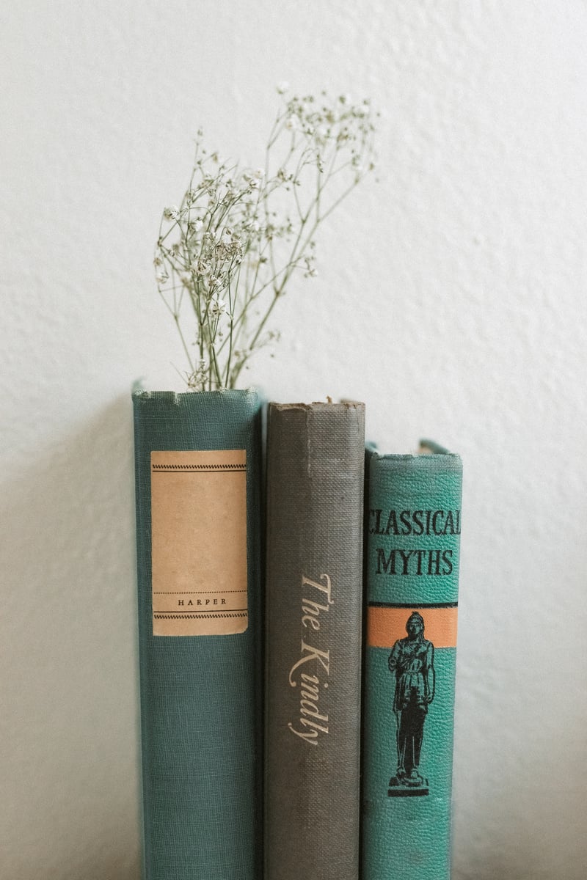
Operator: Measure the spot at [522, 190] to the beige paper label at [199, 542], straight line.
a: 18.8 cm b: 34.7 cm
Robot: a
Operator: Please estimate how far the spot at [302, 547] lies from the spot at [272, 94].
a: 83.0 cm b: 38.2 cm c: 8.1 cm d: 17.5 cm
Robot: d
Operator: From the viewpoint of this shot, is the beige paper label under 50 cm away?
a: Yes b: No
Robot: a
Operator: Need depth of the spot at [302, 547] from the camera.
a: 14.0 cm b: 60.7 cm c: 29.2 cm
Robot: c
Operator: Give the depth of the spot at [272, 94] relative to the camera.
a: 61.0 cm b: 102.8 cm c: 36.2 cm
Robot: c
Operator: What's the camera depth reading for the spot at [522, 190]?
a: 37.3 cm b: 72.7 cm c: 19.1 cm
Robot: a
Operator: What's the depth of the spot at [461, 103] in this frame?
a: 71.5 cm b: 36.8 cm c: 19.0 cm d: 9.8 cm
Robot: b
